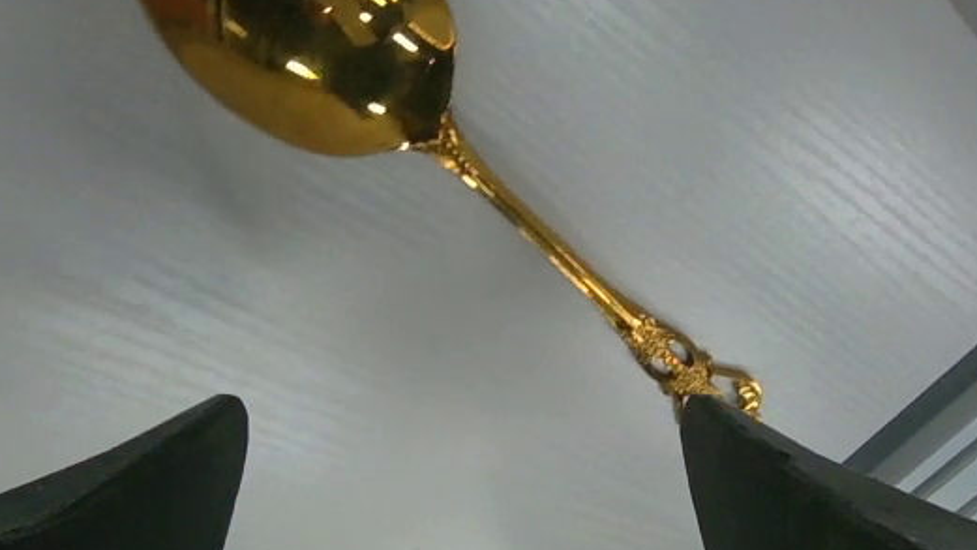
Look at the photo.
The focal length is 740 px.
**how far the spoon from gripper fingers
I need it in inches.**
Close to 3.2 inches.

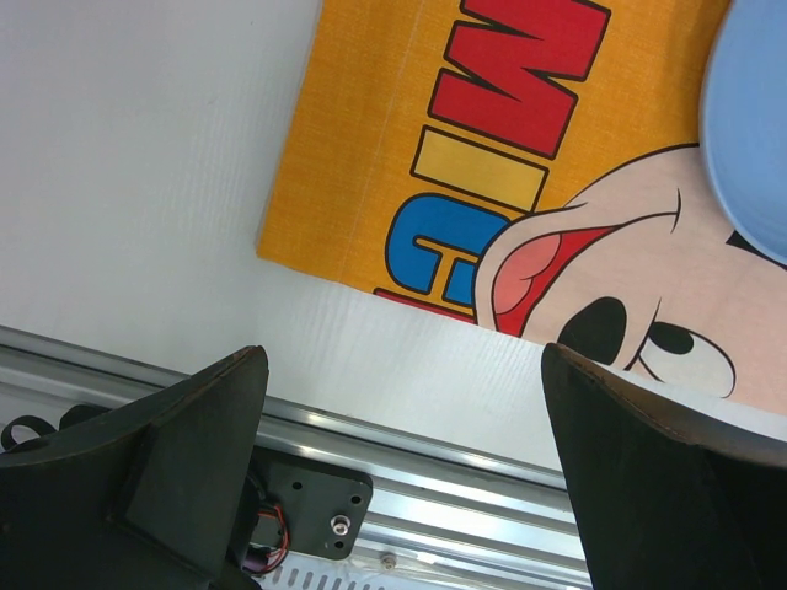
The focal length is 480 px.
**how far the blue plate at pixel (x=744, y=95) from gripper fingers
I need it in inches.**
Close to 9.5 inches.

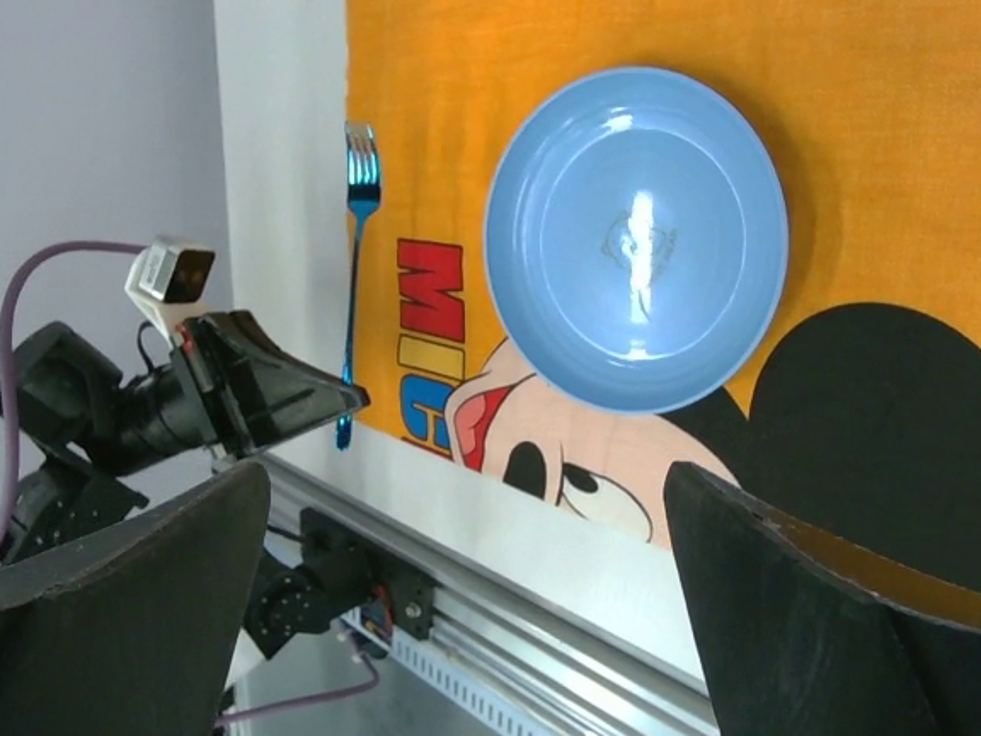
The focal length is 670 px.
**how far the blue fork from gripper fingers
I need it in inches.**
Close to 13.2 inches.

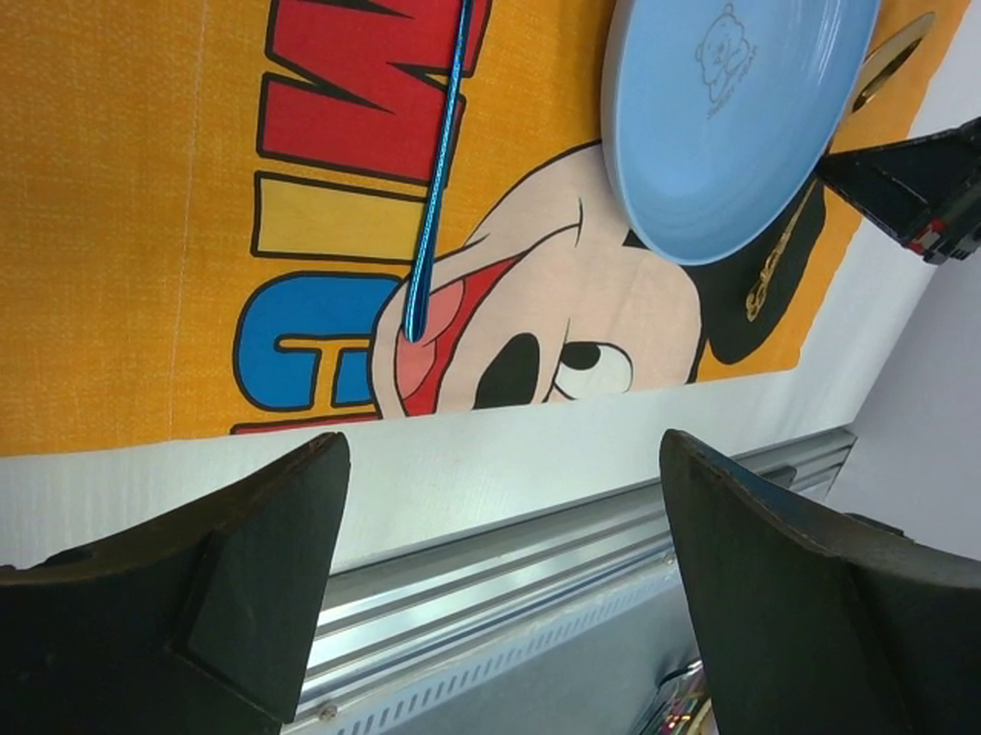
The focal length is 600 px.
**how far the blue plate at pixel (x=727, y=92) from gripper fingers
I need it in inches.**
Close to 10.1 inches.

